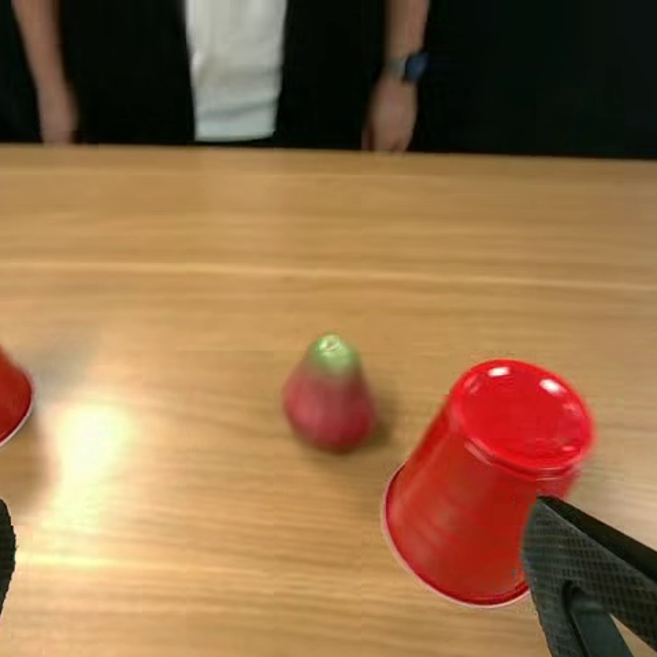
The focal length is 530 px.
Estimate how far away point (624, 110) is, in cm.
94.7
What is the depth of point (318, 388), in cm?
31.9
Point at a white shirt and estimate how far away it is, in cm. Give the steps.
Position in the image: (236, 34)
Edges: (192, 70), (279, 70)
Size in the image = 279 - 192 = 87 px
Real size ≈ 11.0 cm
Distance from the camera = focal length * real size / size in the image = 530 * 11.0 / 87 = 67.0 cm
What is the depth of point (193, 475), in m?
0.346
